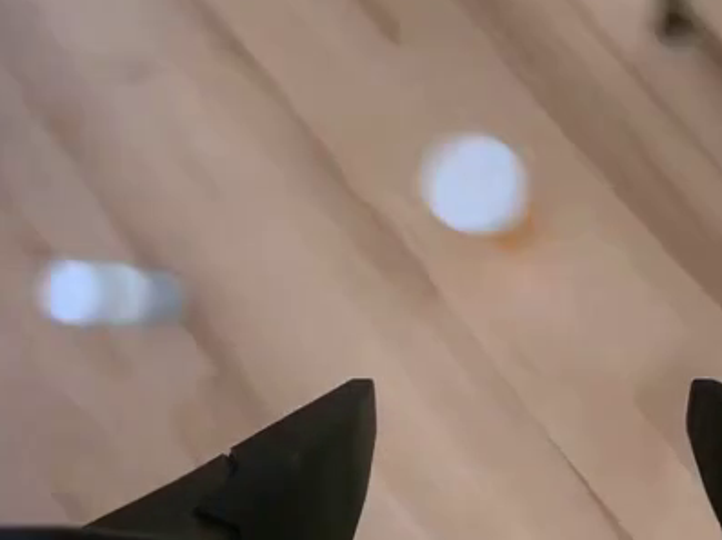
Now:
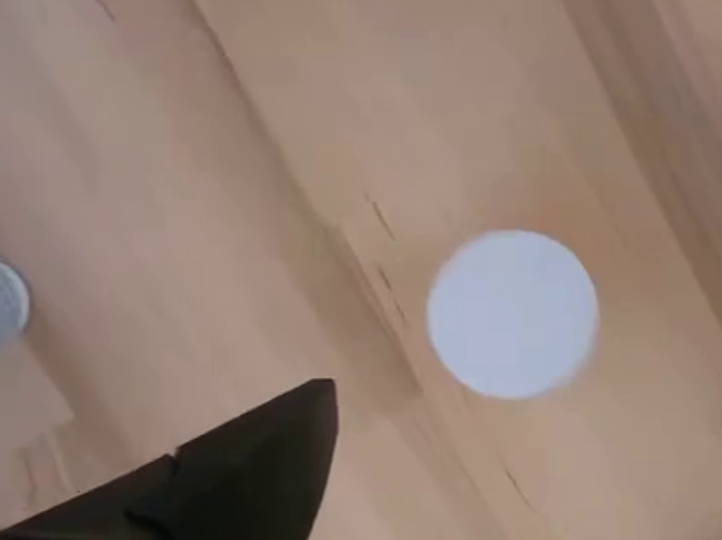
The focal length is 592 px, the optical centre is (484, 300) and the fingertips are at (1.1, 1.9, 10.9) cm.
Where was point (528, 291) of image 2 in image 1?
[483, 163]
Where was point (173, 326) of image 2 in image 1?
[280, 295]
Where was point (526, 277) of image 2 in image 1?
[481, 156]
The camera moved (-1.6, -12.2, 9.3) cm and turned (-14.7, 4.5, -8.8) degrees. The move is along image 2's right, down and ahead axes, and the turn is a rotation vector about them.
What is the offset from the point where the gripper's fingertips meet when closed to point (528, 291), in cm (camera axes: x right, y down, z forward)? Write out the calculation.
Same point in image 1: (483, 163)
Lens distortion: small
Without the rotation = (483, 163) rotated by (14.7, -4.5, 8.8) degrees = (470, -13)
Disparity in y = -13 − 291 = -304 px
Pixels from centre = -13 − 300 = -313 px
Depth = (focal length × move down − pixels from centre × move ahead) ÷ disparity = (592 × (-12.2) − (-313) × 9.3) ÷ (-304) = (-7222.4 − (-2910.9)) ÷ (-304) = -4311.5 ÷ (-304) = 14.2 cm
Right of the camera = (x − centre x) × depth ÷ focal length = (528 − 484) × 14.2 ÷ 592 = 1.1 cm
Down from the camera = (y − centre y) × depth ÷ focal length = (291 − 300) × 14.2 ÷ 592 = -0.2 cm
From the fingertips = (right, down, depth) − fingertips = (1.1, -0.2, 14.2) − (1.1, 1.9, 10.9) = (0.0, -2.1, 3.3) cm
If I closed now, would that point be between the fingertips? no
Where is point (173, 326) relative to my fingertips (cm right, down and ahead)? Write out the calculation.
Same point in image 1: (280, 295)
Lens distortion: small
Without the rotation = (280, 295) rotated by (14.7, -4.5, 8.8) degrees = (232, 99)
Disparity in y = 99 − 326 = -227 px
Pixels from centre = 99 − 300 = -201 px
Depth = (focal length × move down − pixels from centre × move ahead) ÷ disparity = (592 × (-12.2) − (-201) × 9.3) ÷ (-227) = (-7222.4 − (-1869.3)) ÷ (-227) = -5353.1 ÷ (-227) = 23.6 cm
Right of the camera = (x − centre x) × depth ÷ focal length = (173 − 484) × 23.6 ÷ 592 = -12.4 cm
Down from the camera = (y − centre y) × depth ÷ focal length = (326 − 300) × 23.6 ÷ 592 = 1.0 cm
From the fingertips = (right, down, depth) − fingertips = (-12.4, 1.0, 23.6) − (1.1, 1.9, 10.9) = (-13.5, -0.9, 12.7) cm
If I closed now, would that point be between the fingertips? no
